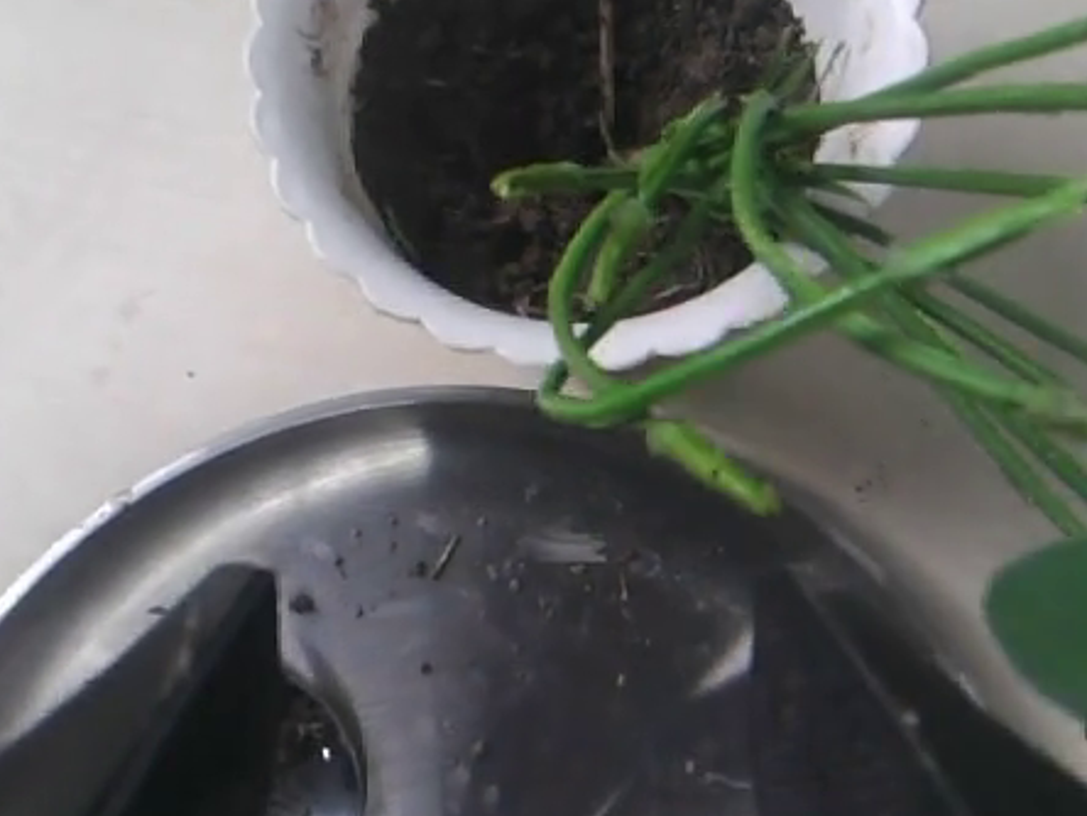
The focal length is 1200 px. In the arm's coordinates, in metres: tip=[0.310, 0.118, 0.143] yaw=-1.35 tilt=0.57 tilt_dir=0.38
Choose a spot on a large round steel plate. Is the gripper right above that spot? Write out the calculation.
Large round steel plate: pixel (554, 503)
Going straight down, the gripper lands at: (575, 612)
Error right in the image ~ -0.005 m
Error up in the image ~ 0.024 m
Image right, in the arm's axes = (cos(yaw), sin(yaw)) = (cos(-1.35), sin(-1.35)) = (0.219, -0.976)
Image up, in the arm's axes = (-sin(yaw), cos(yaw)) = (0.976, 0.219)
Move = error right * image right + error up * image up = -0.005 * (0.219, -0.976) + 0.024 * (0.976, 0.219) = (0.022, 0.010) m
New position = tip + move = (0.310, 0.118) + (0.022, 0.010) = (0.332, 0.128) m
Length of the move = sqrt(0.022**2 + 0.010**2) = 0.024 m
Lined up (within 0.02 m)? 0.024 >= 0.02, so no
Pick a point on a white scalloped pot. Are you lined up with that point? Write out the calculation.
White scalloped pot: pixel (304, 64)
Going straight down, the gripper lands at: (575, 612)
Error right in the image ~ -0.047 m
Error up in the image ~ 0.098 m
Image right, in the arm's axes = (cos(yaw), sin(yaw)) = (cos(-1.35), sin(-1.35)) = (0.219, -0.976)
Image up, in the arm's axes = (-sin(yaw), cos(yaw)) = (0.976, 0.219)
Move = error right * image right + error up * image up = -0.047 * (0.219, -0.976) + 0.098 * (0.976, 0.219) = (0.085, 0.067) m
New position = tip + move = (0.310, 0.118) + (0.085, 0.067) = (0.395, 0.185) m
Length of the move = sqrt(0.085**2 + 0.067**2) = 0.108 m
Lined up (within 0.02 m)? 0.108 >= 0.02, so no
